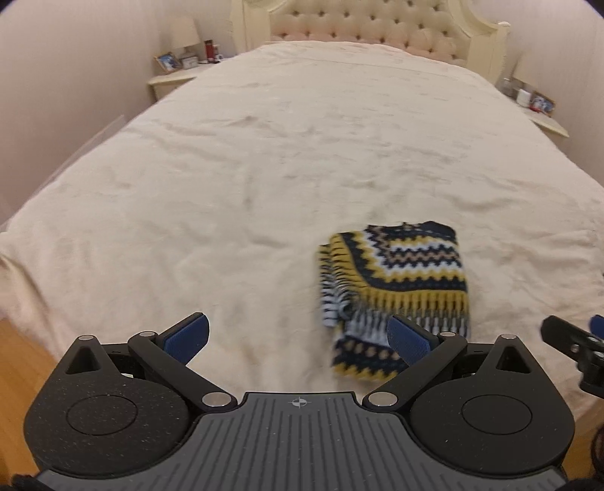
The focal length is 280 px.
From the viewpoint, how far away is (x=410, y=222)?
508mm

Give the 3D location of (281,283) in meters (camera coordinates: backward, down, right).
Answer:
(-0.418, 0.048, -0.031)

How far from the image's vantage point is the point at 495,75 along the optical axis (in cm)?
122.6

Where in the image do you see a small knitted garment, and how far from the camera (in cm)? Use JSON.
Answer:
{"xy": [396, 291], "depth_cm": 35.6}

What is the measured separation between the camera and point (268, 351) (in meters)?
0.352

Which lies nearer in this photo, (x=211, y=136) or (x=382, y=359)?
(x=382, y=359)

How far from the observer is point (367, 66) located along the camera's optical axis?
110.5 centimetres

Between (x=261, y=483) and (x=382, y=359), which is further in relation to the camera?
(x=382, y=359)

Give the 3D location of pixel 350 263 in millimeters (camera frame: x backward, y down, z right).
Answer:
(-390, 16, 68)

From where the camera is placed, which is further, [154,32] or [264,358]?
[154,32]

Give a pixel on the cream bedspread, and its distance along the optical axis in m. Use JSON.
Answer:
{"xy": [264, 170], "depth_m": 0.588}

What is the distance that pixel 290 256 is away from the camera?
44.9 centimetres

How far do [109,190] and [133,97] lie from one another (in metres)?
1.301

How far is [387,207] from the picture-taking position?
53.0cm

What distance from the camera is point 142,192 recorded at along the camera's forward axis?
52.9 cm

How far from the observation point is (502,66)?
1.165 meters

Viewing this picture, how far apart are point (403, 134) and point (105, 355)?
0.824 metres

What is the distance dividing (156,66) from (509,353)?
2.075m

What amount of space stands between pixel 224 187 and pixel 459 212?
1.640ft
